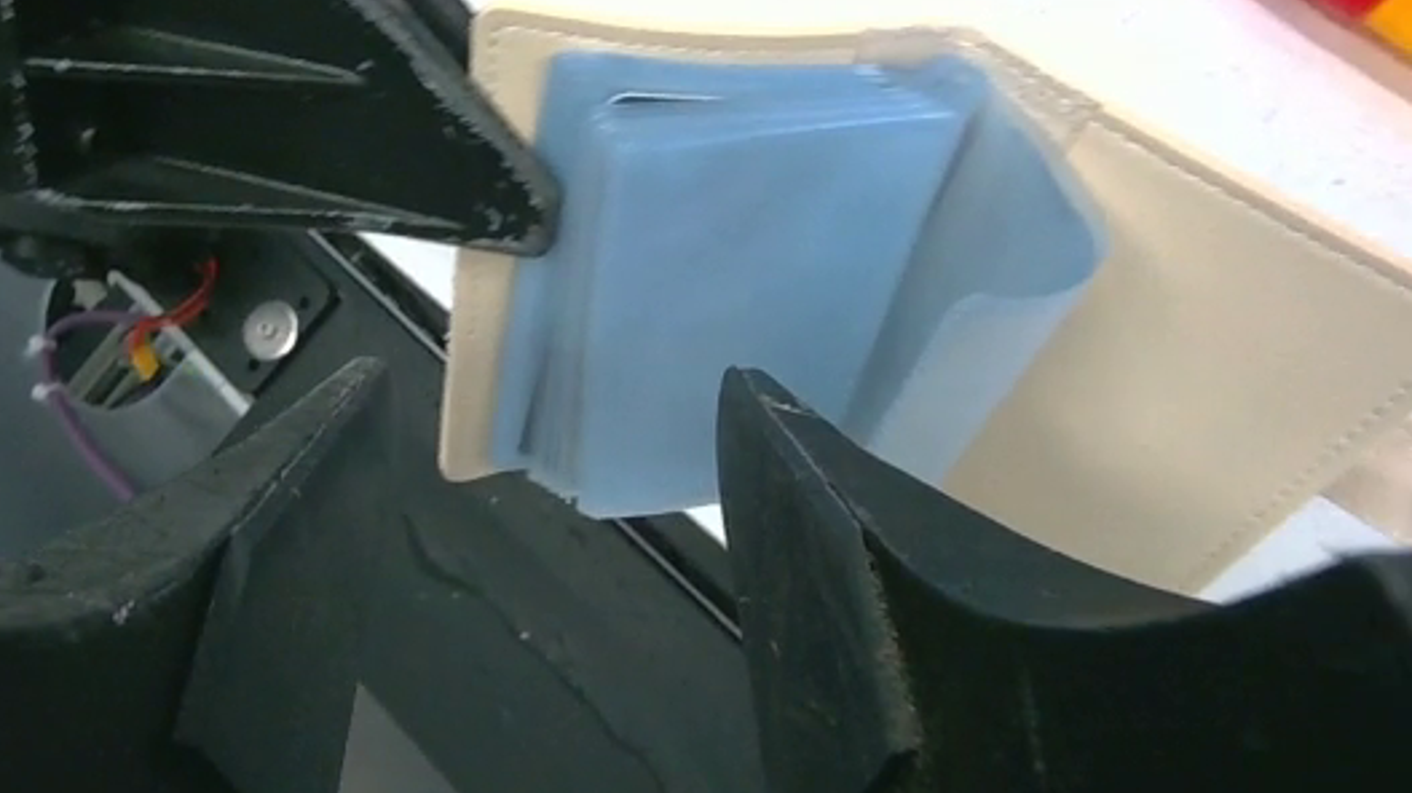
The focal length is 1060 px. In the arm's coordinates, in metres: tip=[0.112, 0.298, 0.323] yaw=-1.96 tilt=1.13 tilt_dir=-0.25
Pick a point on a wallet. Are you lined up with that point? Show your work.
Wallet: at (1236, 357)
Going straight down, the gripper lands at: (613, 408)
Gap right in the image ≈ 0.093 m
Gap up in the image ≈ 0.003 m
Image right, in the arm's axes = (cos(yaw), sin(yaw)) = (cos(-1.96), sin(-1.96)) = (-0.379, -0.925)
Image up, in the arm's axes = (-sin(yaw), cos(yaw)) = (0.925, -0.379)
Move = gap right × image right + gap up × image up = 0.093 × (-0.379, -0.925) + 0.003 × (0.925, -0.379) = (-0.032, -0.087) m
Target = tip + move = (0.112, 0.298) + (-0.032, -0.087) = (0.080, 0.211) m
Distance to move = √((-0.032)² + (-0.087)²) = 0.093 m
Lined up (within 0.02 m)? 0.093 ≥ 0.02, so no
